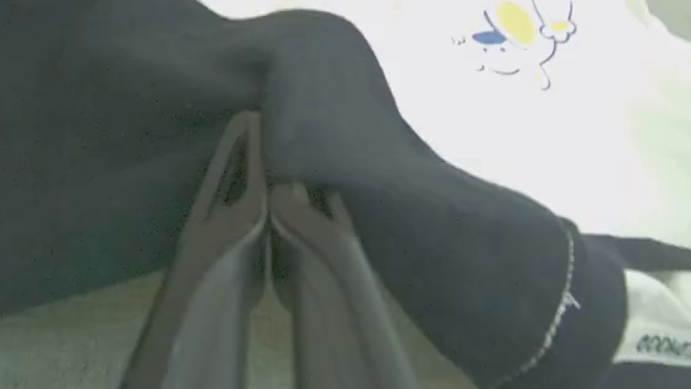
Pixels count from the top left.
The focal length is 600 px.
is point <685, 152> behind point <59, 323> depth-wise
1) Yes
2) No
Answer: 1
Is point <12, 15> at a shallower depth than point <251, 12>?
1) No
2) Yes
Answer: 2
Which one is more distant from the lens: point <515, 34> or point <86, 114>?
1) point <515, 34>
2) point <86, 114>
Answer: 1
